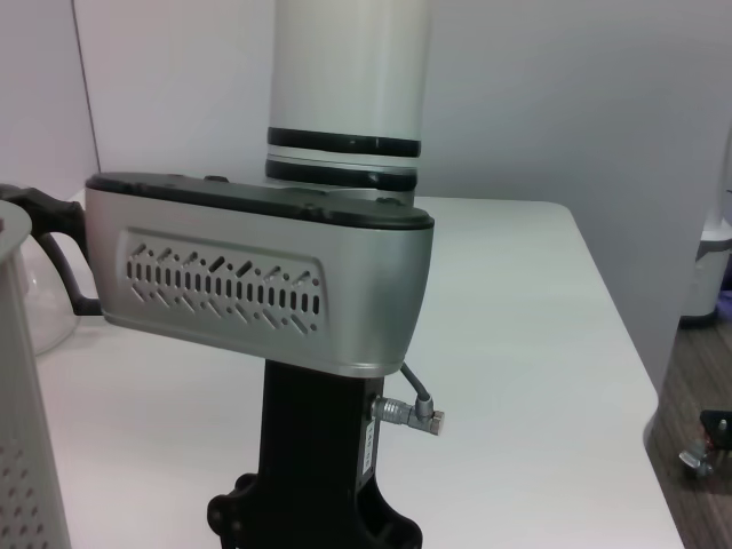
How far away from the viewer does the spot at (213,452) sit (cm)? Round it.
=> The depth is 43 centimetres.
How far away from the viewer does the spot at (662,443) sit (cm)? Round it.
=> The depth is 146 centimetres.
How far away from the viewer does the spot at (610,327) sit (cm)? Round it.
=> The depth is 57 centimetres.
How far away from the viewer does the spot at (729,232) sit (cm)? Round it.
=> The depth is 176 centimetres.
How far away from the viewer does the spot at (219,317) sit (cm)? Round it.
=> The depth is 18 centimetres.
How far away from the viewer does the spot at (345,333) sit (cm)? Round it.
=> The depth is 17 centimetres.
